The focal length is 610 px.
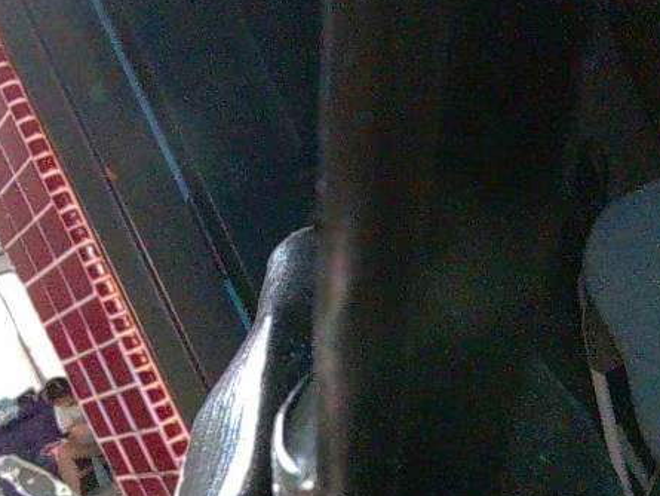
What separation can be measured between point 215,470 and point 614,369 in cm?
94.9

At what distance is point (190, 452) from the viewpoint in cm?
6.9

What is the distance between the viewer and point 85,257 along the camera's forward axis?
58.5 cm

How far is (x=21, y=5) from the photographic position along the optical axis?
602 millimetres

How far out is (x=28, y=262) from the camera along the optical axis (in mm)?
655

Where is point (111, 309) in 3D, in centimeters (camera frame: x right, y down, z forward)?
(-21.4, 6.0, 59.1)

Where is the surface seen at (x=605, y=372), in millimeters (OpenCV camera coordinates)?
(414, 186, 907)

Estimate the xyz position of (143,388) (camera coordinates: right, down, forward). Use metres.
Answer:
(-0.184, 0.138, 0.593)

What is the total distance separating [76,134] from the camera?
2.001 feet

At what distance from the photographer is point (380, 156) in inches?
2.28

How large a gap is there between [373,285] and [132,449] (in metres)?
0.63

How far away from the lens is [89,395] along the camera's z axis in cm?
65.2

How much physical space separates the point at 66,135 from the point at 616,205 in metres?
0.72

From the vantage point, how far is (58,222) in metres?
0.59

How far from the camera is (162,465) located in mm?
591

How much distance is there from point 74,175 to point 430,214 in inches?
23.79
